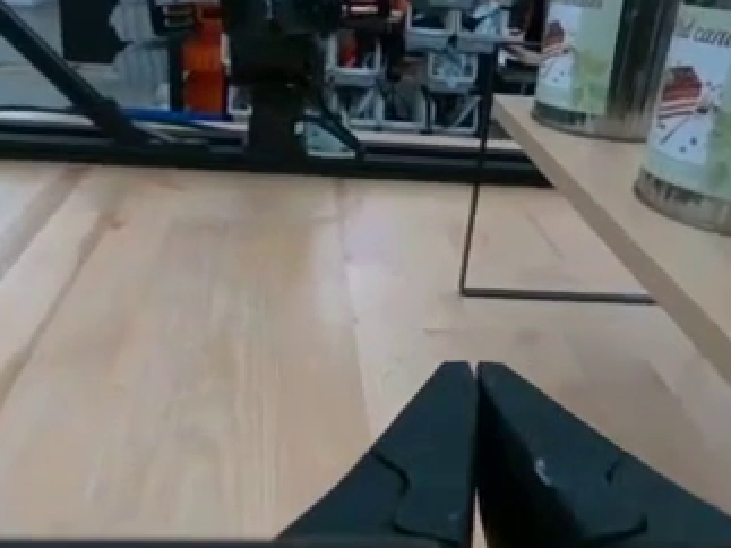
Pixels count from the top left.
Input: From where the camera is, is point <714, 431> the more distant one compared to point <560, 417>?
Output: Yes.
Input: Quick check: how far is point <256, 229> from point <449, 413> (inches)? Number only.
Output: 21.4
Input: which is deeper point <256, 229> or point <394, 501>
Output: point <256, 229>
